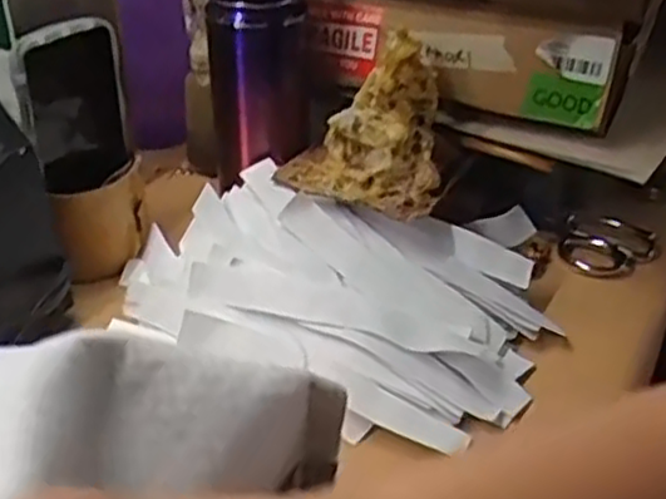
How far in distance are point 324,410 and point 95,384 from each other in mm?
83

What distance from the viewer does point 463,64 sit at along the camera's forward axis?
0.581m

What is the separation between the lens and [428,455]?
0.456 m

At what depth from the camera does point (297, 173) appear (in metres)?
0.591

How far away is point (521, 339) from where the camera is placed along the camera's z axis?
1.748ft

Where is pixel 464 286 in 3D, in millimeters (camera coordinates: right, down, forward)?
(88, 25, 550)

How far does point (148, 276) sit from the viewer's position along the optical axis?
1.997 ft

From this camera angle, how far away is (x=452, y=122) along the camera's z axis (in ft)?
1.974

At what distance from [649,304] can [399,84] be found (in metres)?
0.237

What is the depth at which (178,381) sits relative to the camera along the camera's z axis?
228 millimetres

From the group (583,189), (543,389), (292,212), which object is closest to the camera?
(543,389)

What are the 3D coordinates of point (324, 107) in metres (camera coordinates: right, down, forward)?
(-0.007, -0.115, 0.667)

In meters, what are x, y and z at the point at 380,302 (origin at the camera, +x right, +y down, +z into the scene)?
(0.030, 0.034, 0.520)

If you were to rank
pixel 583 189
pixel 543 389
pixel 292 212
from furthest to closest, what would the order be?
pixel 583 189 > pixel 292 212 > pixel 543 389

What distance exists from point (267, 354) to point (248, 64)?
21.1cm

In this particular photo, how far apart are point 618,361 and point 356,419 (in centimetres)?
17.8

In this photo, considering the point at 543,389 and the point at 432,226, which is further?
the point at 432,226

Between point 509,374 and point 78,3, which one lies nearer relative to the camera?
point 509,374

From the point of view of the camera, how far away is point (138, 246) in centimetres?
61.6

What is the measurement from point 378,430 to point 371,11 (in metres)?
0.309

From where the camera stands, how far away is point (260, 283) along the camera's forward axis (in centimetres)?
54.0

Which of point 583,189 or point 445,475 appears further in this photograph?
point 583,189

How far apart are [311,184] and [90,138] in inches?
9.11
